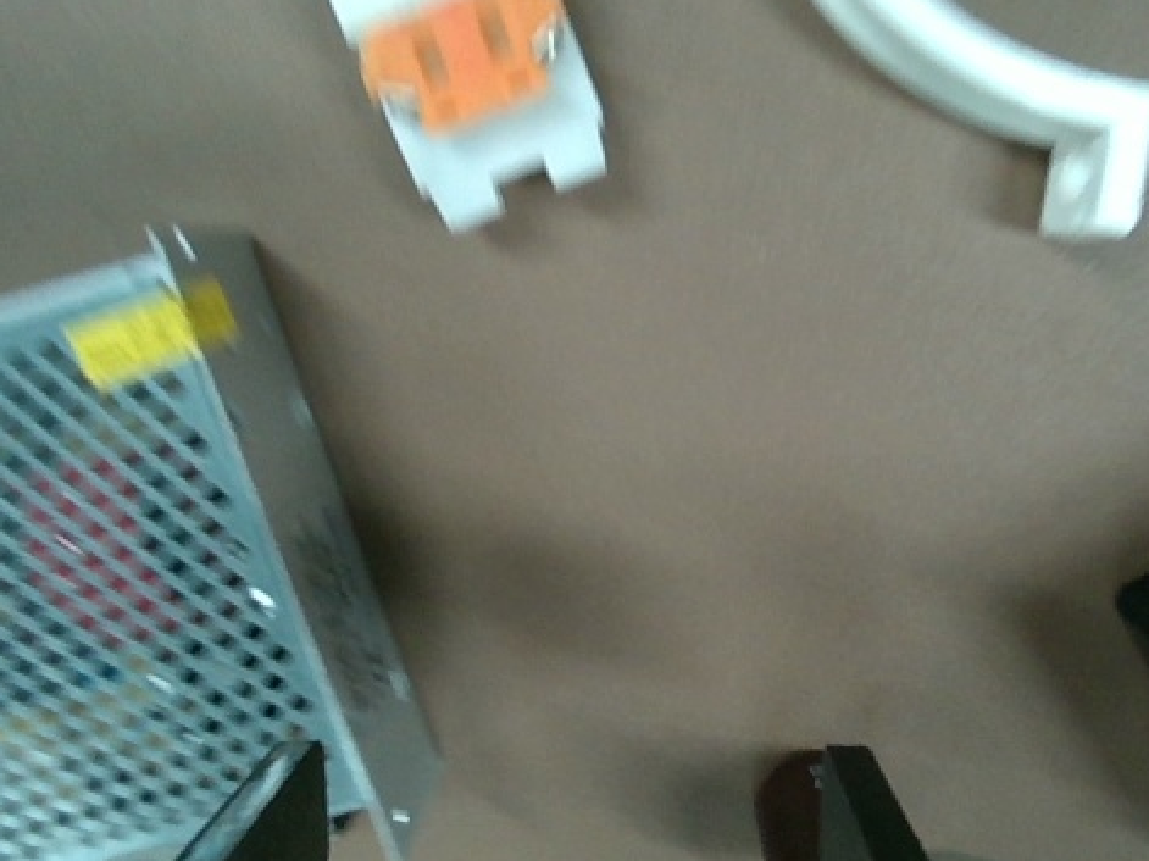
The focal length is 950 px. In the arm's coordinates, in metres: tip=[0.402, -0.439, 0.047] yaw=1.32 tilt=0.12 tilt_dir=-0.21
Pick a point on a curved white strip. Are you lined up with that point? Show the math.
Curved white strip: pixel (957, 62)
Spot straight below the gripper: (585, 677)
Error right in the picture ≈ 0.068 m
Error up in the picture ≈ 0.125 m
Picture right, in the arm's axes = (cos(yaw), sin(yaw)) = (cos(1.32), sin(1.32)) = (0.248, 0.969)
Picture up, in the arm's axes = (-sin(yaw), cos(yaw)) = (-0.969, 0.248)
Move = error right * picture right + error up * picture up = 0.068 * (0.248, 0.969) + 0.125 * (-0.969, 0.248) = (-0.104, 0.097) m
New position = tip + move = (0.402, -0.439) + (-0.104, 0.097) = (0.298, -0.342) m
Length of the move = sqrt((-0.104)^2 + 0.097^2) = 0.142 m
Lined up (within 0.02 m)? 0.142 >= 0.02, so no
